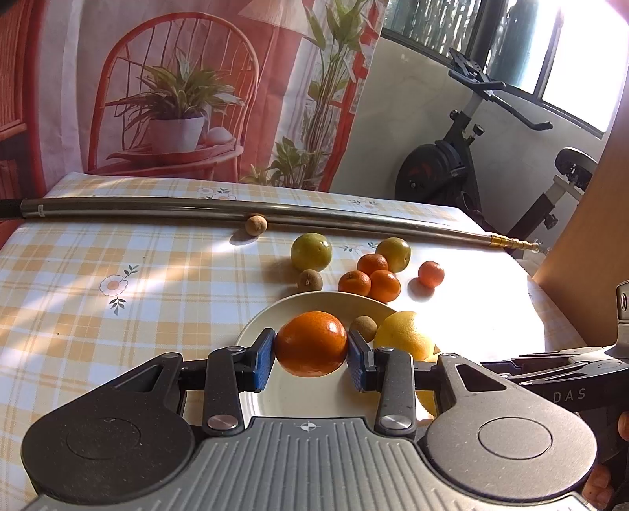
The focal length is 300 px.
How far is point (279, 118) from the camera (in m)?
0.785
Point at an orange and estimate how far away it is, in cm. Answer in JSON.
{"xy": [310, 343], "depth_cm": 12.9}
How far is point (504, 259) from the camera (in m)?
0.532
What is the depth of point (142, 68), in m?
0.410
